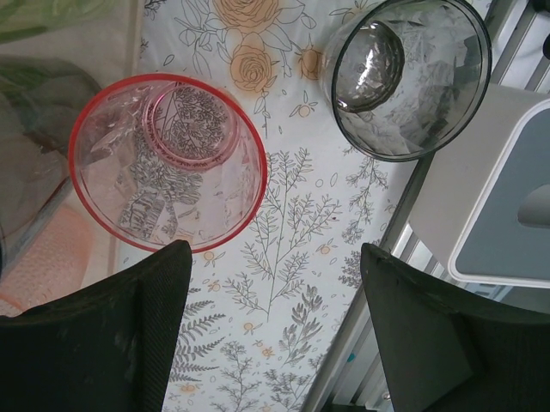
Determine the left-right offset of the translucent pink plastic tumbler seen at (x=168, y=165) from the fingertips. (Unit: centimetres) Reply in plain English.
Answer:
Best guess: 7.4 centimeters left.
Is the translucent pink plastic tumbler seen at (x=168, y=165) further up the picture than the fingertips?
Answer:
Yes.
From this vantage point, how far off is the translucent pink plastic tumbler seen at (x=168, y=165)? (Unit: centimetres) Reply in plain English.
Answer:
It's roughly 23.5 centimeters from the lens.
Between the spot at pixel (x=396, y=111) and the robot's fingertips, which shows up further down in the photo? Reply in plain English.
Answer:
In the photo, the robot's fingertips appear further down.
